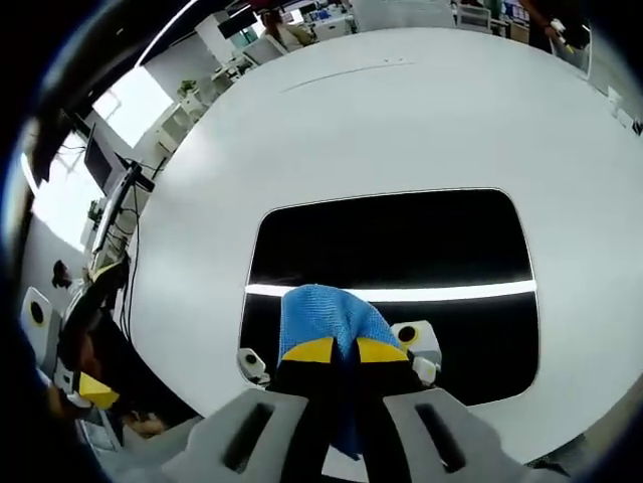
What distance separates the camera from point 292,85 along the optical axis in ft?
1.238

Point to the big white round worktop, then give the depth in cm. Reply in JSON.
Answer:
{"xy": [422, 111], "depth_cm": 21.1}

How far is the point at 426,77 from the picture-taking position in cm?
25.0

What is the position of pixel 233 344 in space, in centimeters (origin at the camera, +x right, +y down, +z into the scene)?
(-8.9, 9.0, 16.1)

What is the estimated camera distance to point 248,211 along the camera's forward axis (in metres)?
0.223

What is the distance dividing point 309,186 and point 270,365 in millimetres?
168

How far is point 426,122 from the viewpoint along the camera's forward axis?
0.200m

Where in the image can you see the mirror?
(402,252)

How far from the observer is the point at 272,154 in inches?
10.13

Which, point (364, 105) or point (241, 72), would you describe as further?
point (241, 72)

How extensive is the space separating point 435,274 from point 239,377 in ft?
0.591

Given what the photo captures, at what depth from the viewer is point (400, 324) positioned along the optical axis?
4.79 inches

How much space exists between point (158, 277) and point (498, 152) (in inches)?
19.15

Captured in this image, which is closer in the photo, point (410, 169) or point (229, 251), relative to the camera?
point (410, 169)

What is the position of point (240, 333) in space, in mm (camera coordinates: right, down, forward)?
(-81, 79, 163)

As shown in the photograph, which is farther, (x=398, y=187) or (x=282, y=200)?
(x=282, y=200)

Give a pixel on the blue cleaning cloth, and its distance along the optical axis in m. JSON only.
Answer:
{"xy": [327, 314], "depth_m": 0.110}

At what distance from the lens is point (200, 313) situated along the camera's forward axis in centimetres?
18.9

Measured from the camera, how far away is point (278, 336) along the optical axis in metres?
0.148

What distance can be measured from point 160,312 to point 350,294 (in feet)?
0.941
